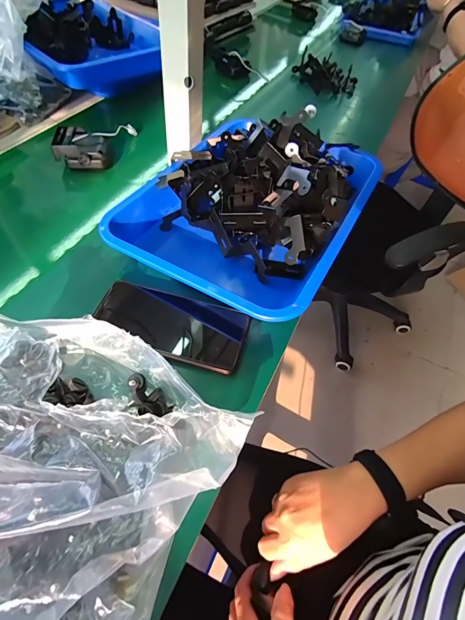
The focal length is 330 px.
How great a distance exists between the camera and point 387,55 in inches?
40.57

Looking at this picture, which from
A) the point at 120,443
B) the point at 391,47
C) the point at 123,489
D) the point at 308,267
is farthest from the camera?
the point at 391,47

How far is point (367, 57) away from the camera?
102.8cm

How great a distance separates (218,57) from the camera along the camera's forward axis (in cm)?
78.0

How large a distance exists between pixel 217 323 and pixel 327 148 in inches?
13.59

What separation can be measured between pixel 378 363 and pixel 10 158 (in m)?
1.222

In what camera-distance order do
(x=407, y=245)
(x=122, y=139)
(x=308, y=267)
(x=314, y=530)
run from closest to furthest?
(x=314, y=530) → (x=308, y=267) → (x=122, y=139) → (x=407, y=245)

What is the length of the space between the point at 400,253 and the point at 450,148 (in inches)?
17.30

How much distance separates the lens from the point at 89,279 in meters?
0.404

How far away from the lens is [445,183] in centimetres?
98.4

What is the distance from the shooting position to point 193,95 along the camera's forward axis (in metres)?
0.451

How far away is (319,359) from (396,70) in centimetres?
98.5

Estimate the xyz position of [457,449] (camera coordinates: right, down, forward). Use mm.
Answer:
(241, 150, 364)

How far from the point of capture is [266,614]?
0.340 m

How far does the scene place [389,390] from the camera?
115.7cm

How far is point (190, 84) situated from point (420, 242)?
1.809 feet

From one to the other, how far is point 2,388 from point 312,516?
12.13 inches

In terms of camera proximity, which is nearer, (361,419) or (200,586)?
(200,586)

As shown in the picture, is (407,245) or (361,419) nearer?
(407,245)

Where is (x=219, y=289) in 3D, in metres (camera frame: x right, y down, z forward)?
(-0.014, -0.022, 0.345)

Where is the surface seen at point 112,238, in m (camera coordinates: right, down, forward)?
(-0.139, -0.083, 0.382)

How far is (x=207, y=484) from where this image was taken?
23.0 cm
